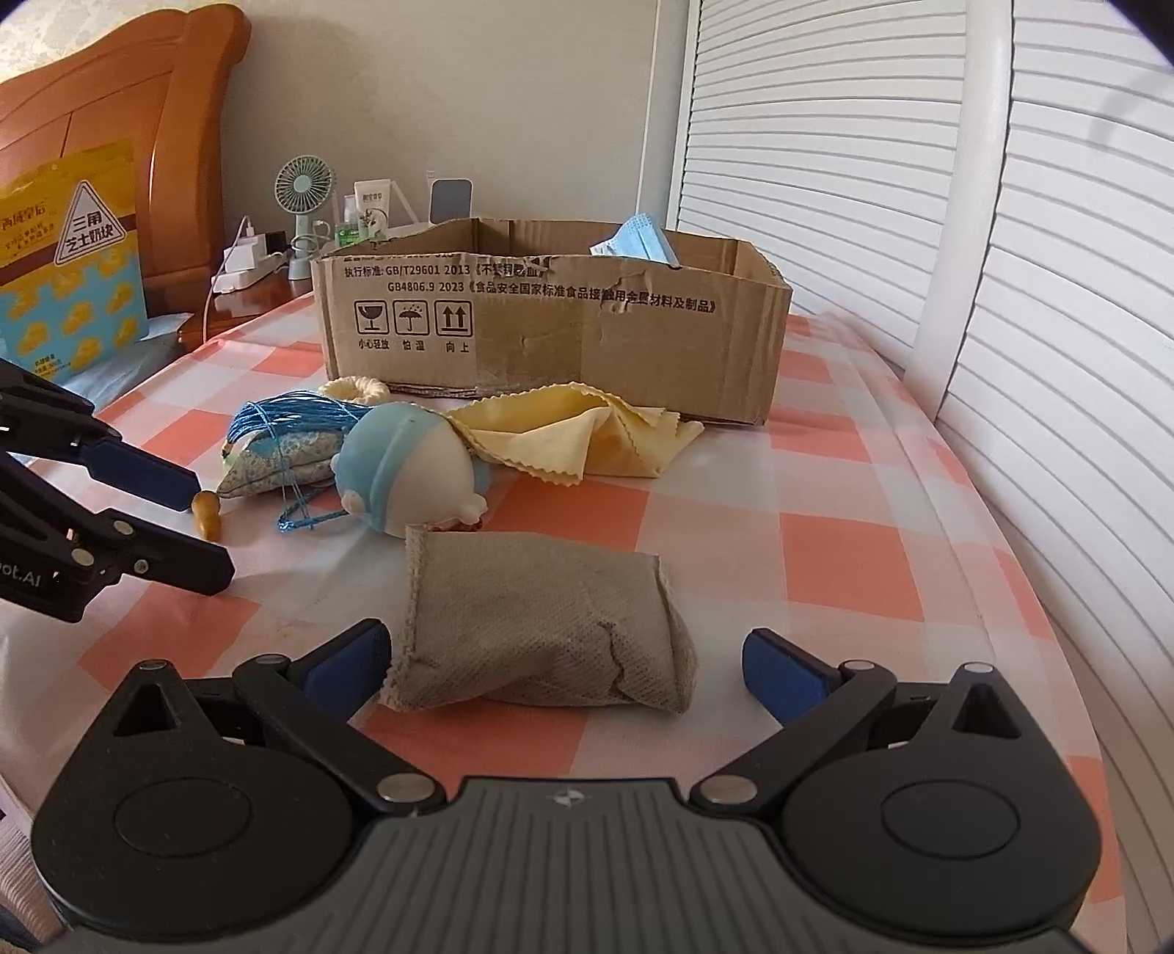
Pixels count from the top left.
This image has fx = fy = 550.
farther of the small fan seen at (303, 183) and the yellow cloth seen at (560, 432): small fan
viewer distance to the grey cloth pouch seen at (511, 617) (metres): 0.140
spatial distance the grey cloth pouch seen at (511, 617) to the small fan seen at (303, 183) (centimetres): 88.9
